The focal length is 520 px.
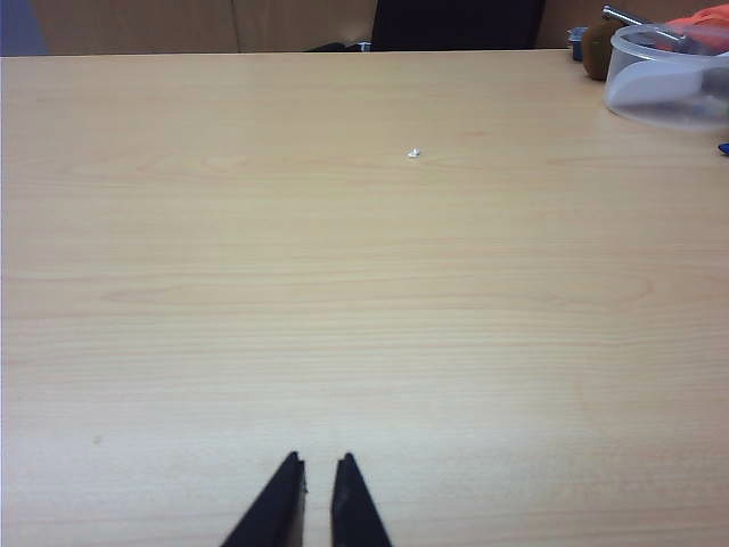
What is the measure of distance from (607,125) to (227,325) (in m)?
0.483

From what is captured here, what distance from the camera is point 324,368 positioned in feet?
0.931

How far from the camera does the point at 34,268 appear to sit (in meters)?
0.358

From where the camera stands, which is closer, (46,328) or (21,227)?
(46,328)

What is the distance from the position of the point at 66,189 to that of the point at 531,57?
68.0 centimetres

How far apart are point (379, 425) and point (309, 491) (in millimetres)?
46

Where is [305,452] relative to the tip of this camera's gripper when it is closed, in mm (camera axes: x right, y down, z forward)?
(-21, 47, 146)

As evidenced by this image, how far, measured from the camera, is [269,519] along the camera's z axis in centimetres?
7.9

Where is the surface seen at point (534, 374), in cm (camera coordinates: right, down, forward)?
(8.9, 5.6, 28.1)

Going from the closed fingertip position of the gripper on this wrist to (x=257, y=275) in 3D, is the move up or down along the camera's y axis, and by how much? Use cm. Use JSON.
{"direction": "up", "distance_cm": 3.5}

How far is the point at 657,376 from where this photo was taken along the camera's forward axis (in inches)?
11.08

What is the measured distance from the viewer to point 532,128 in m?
0.575

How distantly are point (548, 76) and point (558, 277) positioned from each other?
48.2cm

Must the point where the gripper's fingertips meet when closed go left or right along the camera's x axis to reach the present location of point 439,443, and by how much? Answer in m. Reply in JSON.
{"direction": "right", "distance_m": 0.041}

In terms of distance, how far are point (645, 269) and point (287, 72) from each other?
0.572 meters

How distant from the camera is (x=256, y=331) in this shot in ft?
1.012

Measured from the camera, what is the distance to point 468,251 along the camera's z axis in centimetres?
37.8

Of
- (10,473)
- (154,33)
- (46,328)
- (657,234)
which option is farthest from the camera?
(154,33)

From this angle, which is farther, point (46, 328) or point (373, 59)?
point (373, 59)

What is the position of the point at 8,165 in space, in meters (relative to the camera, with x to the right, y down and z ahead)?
(-0.344, -0.101, 0.493)

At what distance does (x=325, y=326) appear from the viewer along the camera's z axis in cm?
31.1

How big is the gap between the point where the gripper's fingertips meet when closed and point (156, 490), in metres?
0.165

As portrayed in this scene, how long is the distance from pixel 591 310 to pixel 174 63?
717 mm

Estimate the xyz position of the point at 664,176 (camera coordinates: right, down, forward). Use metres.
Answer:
(0.270, -0.088, 0.479)

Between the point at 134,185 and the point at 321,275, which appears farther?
the point at 134,185

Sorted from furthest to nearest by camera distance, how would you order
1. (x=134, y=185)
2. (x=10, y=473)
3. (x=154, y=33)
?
(x=154, y=33) > (x=134, y=185) > (x=10, y=473)

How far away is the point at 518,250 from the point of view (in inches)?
14.94
